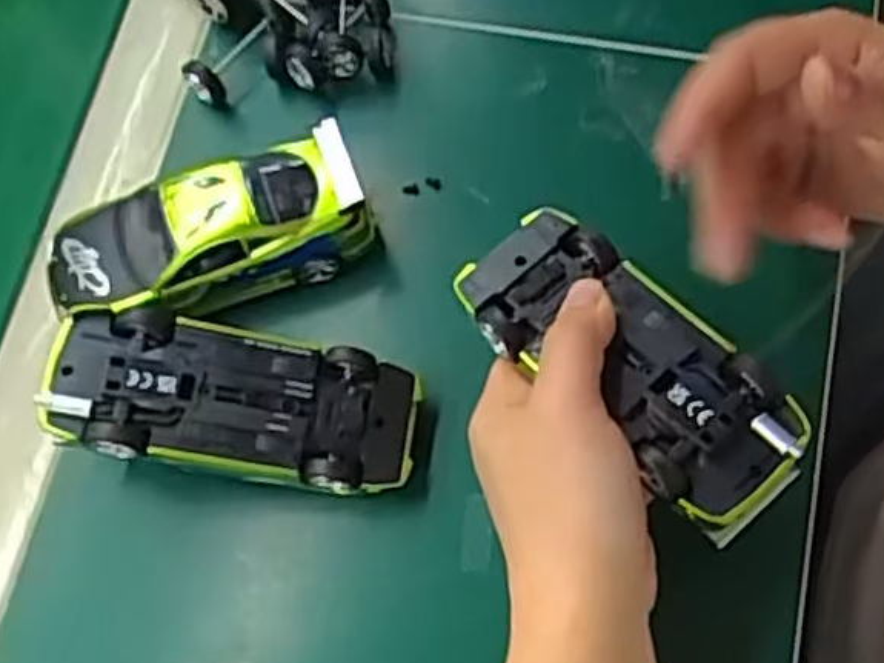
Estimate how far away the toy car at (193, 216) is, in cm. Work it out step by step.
Opposite edges: (51, 301), (362, 187)
Actual size ≈ 13.5 cm
Size in pixels = √((362 − 51)² + (301 − 187)²) = 331 px
Focal length ≈ 1010 px
Depth = focal length × actual size ÷ size in pixels = 1010 × 13.5 ÷ 331 = 41.2 cm
